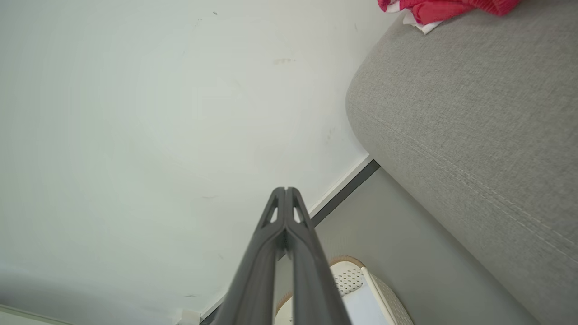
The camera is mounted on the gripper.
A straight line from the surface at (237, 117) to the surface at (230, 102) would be 3.8 cm long.
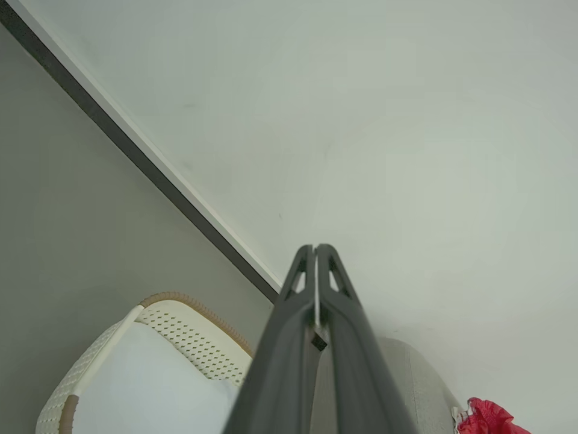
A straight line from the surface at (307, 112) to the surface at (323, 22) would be 13.9 cm long.
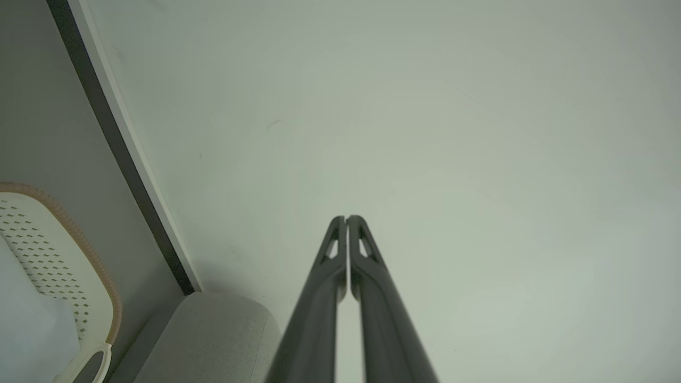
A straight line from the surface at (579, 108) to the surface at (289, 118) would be 58.5 cm long.
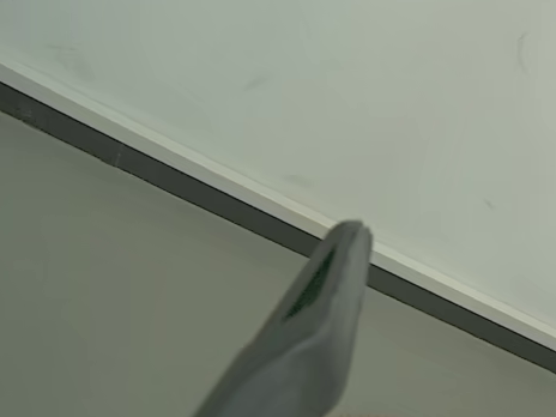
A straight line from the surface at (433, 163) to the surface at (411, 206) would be 6.7 cm long.
